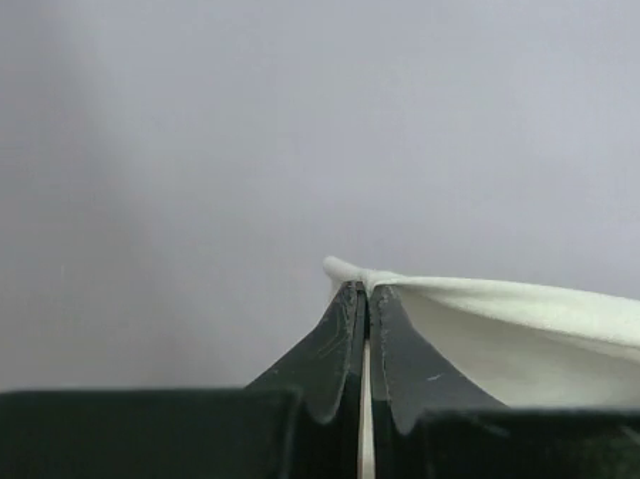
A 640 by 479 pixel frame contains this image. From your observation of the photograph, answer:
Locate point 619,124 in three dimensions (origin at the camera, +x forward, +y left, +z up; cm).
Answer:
(37.3, -21.2, 8.1)

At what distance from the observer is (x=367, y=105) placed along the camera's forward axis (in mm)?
365

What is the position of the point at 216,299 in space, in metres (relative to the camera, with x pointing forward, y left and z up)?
(0.462, 0.083, -0.048)

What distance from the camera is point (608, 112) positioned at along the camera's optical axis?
370mm

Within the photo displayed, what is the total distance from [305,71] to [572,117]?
7.36 inches

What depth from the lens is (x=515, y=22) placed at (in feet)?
1.106

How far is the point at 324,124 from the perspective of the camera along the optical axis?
0.372m

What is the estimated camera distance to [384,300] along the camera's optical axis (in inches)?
5.05

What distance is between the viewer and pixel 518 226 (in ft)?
1.370

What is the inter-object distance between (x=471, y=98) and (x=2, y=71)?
0.297 m

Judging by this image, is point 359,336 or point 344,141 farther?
point 344,141

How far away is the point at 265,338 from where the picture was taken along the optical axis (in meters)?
0.488

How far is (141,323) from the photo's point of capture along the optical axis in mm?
478

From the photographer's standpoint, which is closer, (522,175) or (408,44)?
(408,44)

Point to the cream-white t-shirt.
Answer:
[585,337]

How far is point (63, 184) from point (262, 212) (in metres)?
0.138

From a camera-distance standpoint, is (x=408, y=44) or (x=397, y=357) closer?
(x=397, y=357)

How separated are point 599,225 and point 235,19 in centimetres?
30.6
